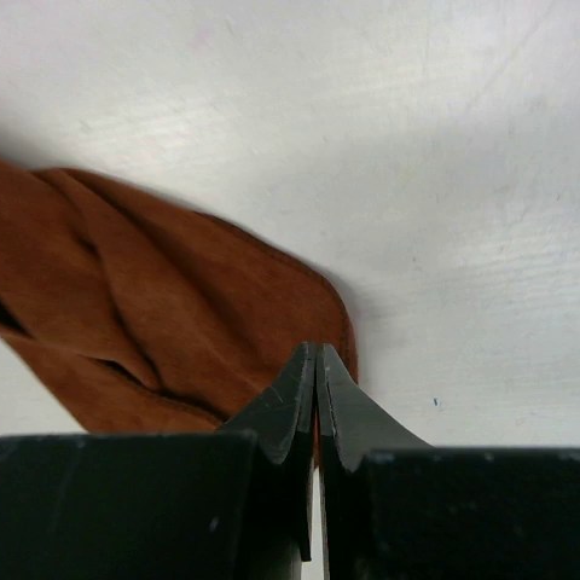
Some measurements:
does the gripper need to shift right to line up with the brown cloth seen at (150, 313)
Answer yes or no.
No.
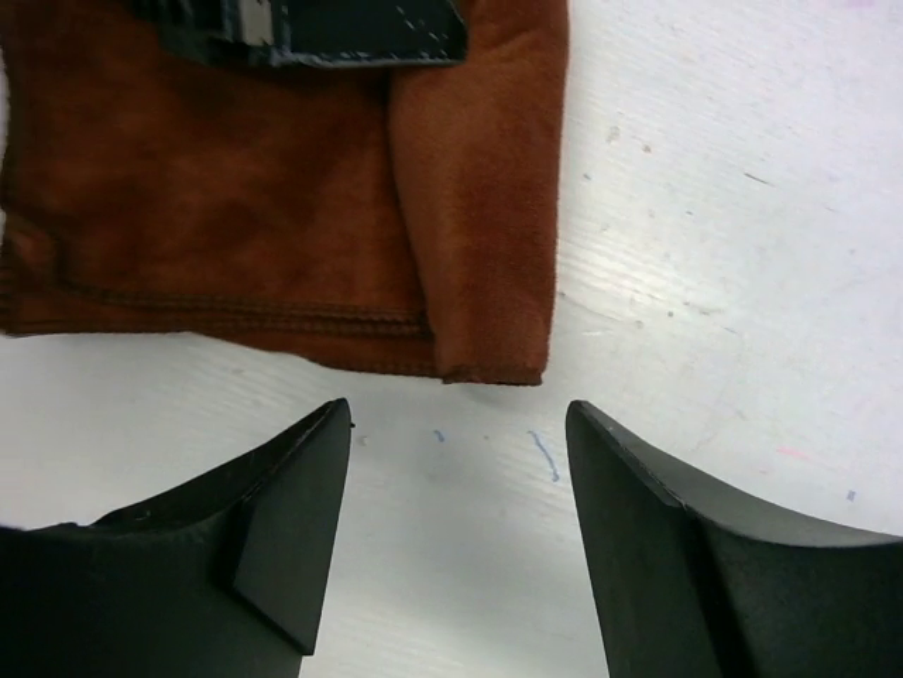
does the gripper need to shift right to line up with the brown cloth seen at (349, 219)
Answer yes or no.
No.
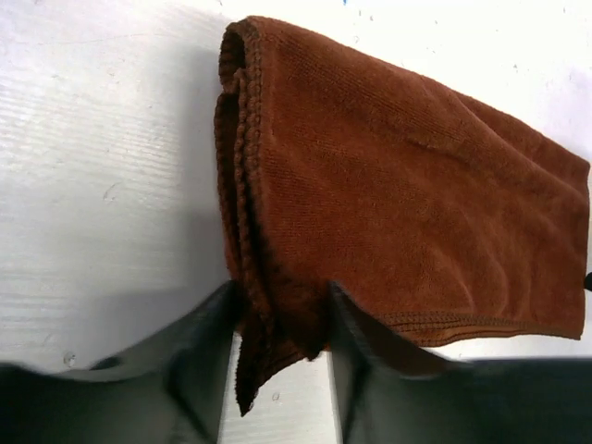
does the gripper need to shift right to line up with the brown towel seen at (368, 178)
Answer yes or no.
Yes.
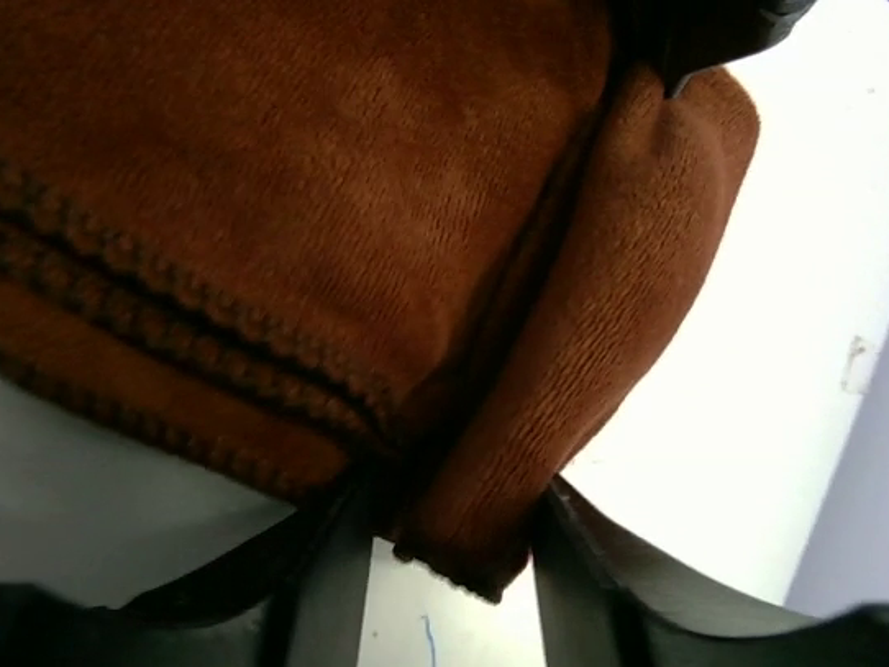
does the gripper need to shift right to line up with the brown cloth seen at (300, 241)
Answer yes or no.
No.
